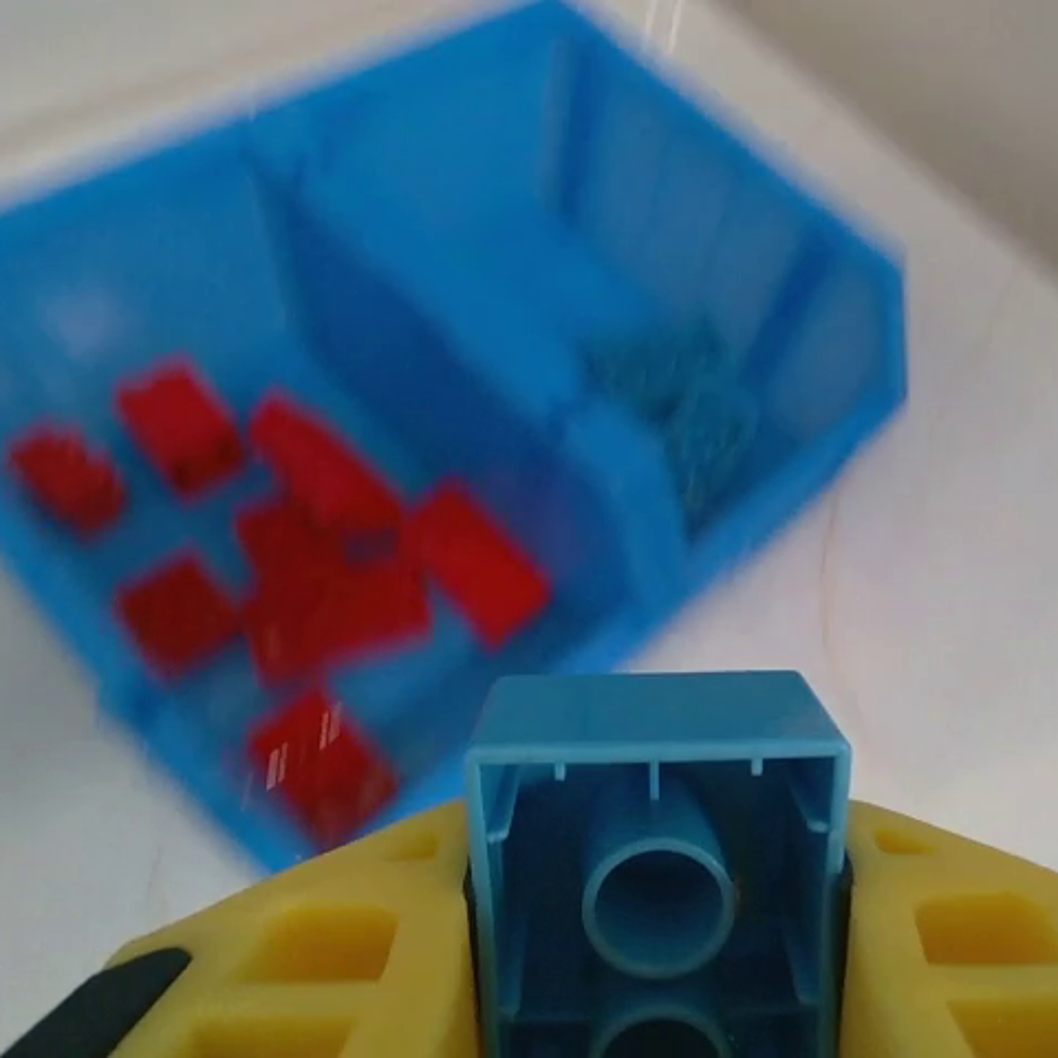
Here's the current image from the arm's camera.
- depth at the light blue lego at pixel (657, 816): 7.2 centimeters
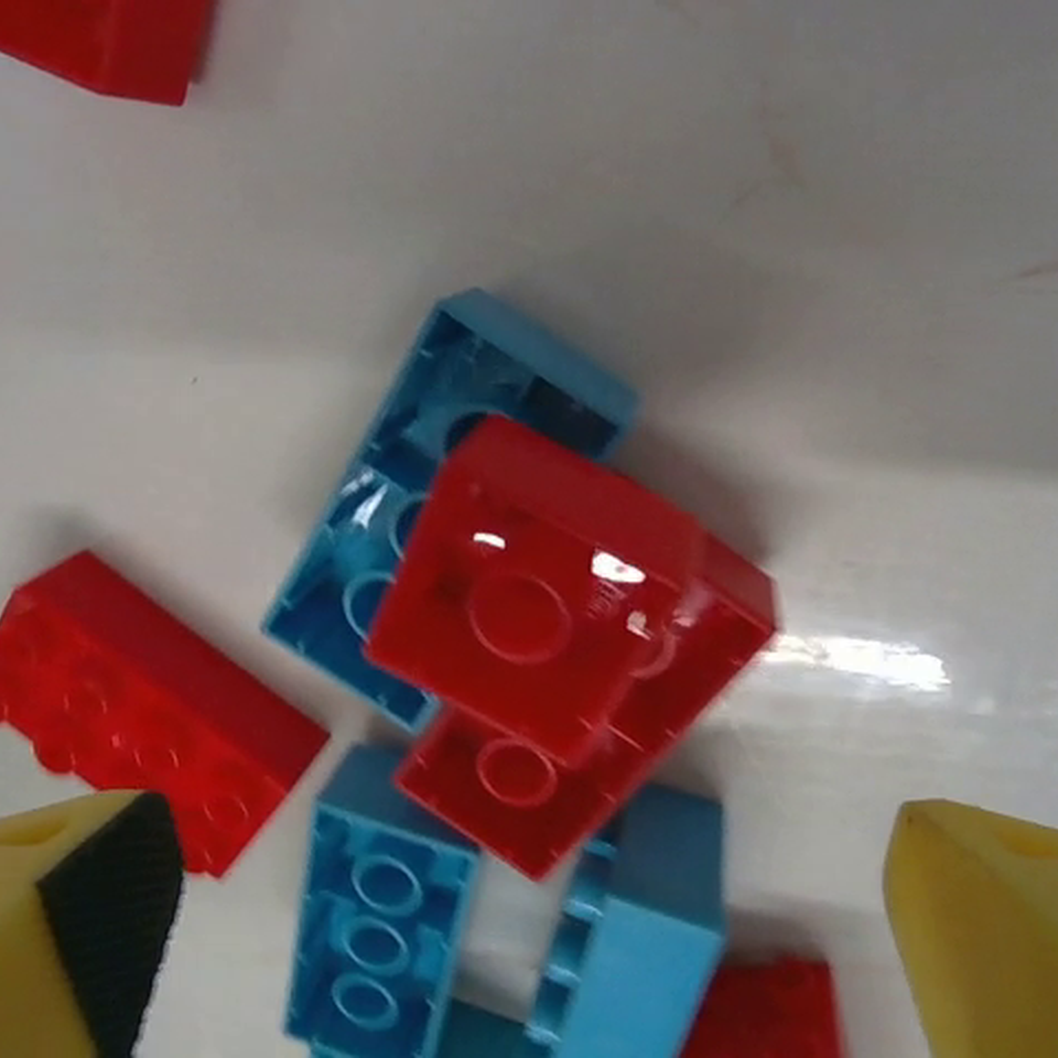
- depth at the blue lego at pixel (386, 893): 16.1 centimeters
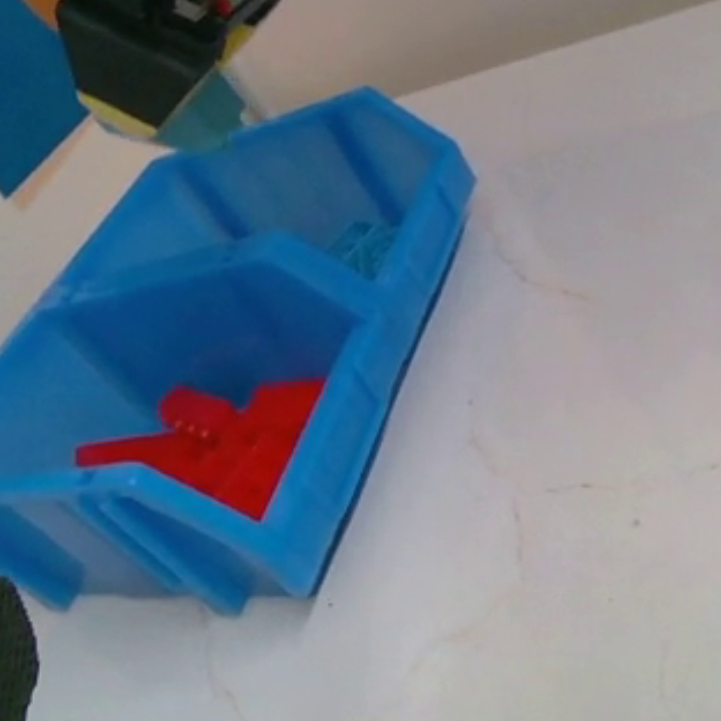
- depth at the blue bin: 47.5 centimeters
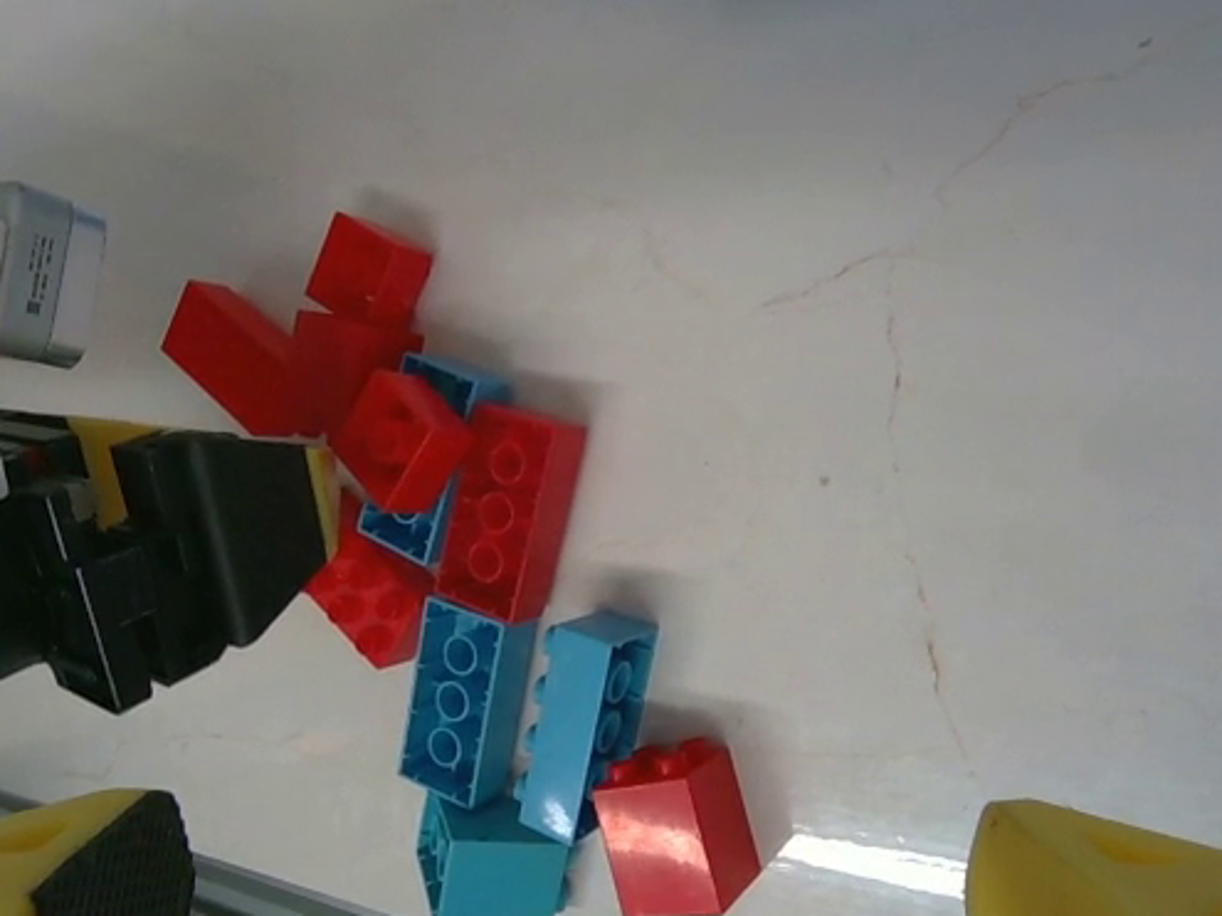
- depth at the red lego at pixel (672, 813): 26.7 centimeters
